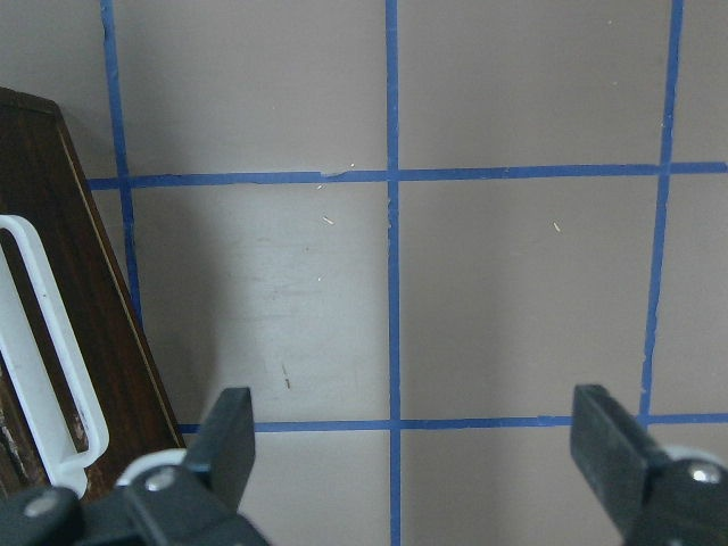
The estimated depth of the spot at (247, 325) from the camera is 49.1cm.
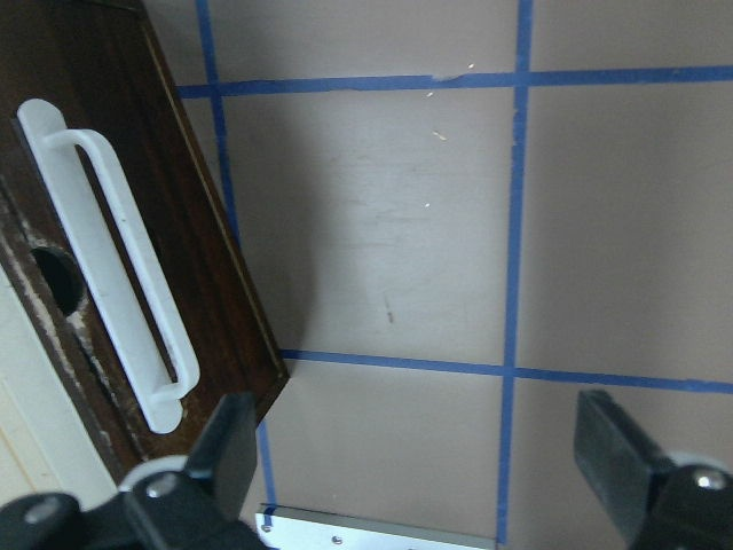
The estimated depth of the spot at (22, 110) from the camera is 28.0cm.
